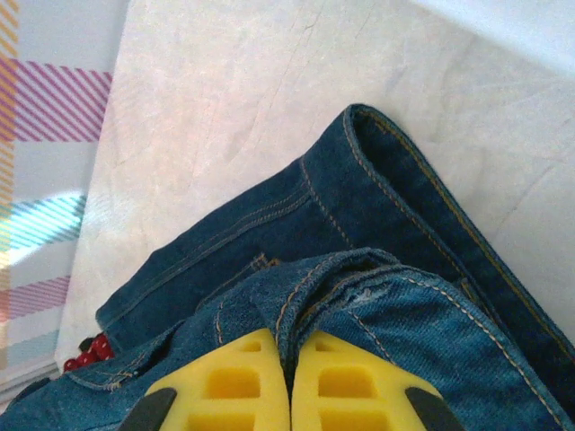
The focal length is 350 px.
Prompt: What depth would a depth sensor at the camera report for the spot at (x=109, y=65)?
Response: about 34.6cm

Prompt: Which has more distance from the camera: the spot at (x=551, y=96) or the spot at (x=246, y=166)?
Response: the spot at (x=246, y=166)

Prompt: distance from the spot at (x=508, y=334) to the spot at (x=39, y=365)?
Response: about 85.4cm

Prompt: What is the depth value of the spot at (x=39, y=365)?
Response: about 71.0cm

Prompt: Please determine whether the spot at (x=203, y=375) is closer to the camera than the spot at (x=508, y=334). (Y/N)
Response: Y

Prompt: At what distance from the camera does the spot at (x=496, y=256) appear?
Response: about 14.7cm

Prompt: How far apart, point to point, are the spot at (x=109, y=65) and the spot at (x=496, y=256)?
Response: about 36.9cm

